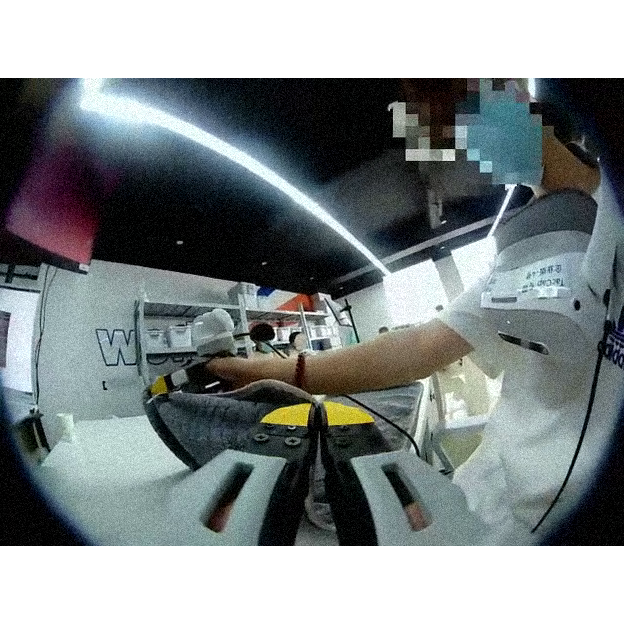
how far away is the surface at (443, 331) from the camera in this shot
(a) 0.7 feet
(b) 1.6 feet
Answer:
a
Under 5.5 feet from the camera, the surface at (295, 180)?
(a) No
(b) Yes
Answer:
a
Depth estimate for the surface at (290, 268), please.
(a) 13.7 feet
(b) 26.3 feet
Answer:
a
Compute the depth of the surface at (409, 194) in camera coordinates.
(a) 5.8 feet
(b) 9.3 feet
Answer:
b
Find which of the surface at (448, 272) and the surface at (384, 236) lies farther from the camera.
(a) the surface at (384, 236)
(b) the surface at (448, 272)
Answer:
b
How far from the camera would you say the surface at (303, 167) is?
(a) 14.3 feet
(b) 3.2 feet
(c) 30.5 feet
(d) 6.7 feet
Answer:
d
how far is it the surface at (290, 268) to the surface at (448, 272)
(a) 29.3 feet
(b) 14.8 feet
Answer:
b
